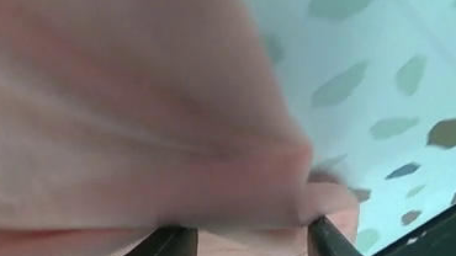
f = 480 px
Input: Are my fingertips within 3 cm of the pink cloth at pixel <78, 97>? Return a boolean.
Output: false
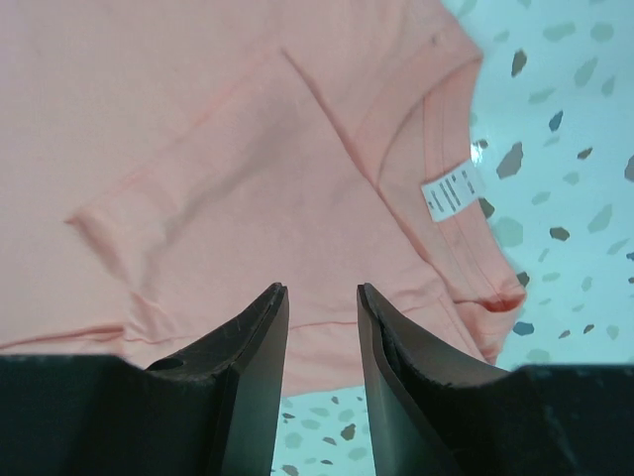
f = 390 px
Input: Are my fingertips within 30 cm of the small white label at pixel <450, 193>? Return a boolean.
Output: true
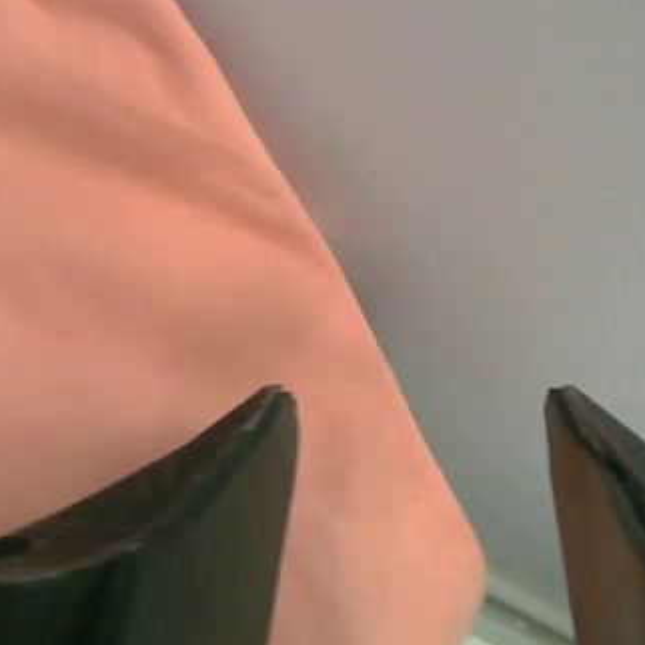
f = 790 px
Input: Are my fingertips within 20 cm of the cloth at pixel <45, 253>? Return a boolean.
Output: true
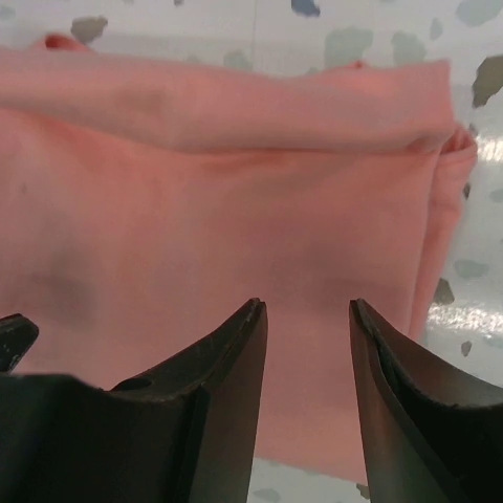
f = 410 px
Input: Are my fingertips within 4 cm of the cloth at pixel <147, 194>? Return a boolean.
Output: false
